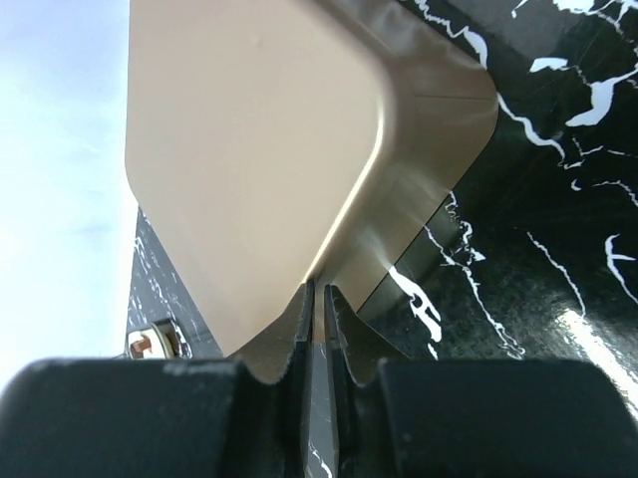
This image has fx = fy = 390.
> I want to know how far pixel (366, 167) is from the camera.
Approx. 11.2 centimetres.
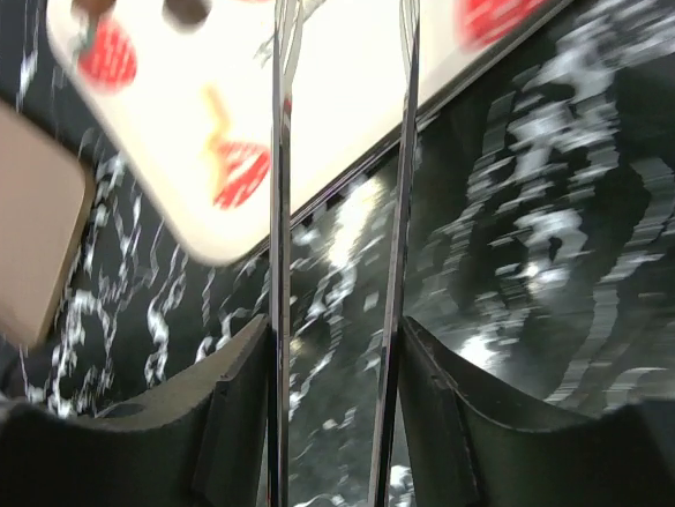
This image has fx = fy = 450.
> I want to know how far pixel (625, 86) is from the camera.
Approx. 23.0 centimetres.
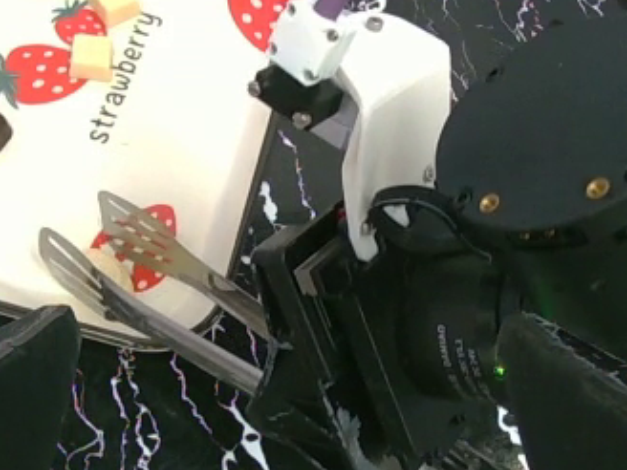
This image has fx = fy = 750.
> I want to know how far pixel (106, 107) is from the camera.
Approx. 46.6 centimetres.
